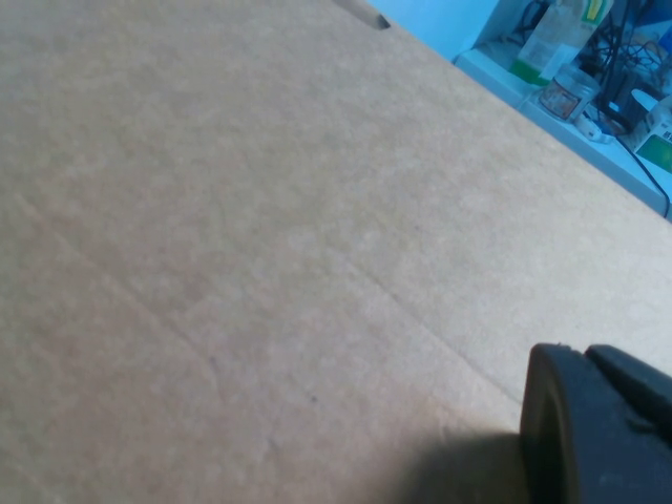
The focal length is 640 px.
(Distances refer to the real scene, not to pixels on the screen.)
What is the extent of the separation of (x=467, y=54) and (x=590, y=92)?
33.8cm

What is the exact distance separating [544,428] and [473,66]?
5.055 ft

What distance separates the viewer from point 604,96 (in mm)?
1403

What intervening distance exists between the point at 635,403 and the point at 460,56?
5.115 feet

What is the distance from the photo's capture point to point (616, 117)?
4.420ft

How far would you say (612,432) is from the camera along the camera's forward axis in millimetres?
86

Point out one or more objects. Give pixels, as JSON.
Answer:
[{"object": "cluttered shelf", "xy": [588, 63]}, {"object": "blue wall", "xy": [446, 16]}]

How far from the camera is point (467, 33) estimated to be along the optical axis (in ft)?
4.814

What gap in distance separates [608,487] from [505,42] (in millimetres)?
1806

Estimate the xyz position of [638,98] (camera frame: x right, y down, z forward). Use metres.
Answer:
(0.636, -0.341, 1.367)

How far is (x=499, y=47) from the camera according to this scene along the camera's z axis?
1.672 m

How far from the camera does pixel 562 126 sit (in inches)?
53.40

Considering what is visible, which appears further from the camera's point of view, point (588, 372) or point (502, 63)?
point (502, 63)

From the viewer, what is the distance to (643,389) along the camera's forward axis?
0.320ft

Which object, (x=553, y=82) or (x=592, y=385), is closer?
(x=592, y=385)

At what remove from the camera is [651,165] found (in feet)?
4.100

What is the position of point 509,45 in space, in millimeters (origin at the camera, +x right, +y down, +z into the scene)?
(453, -566, 1709)
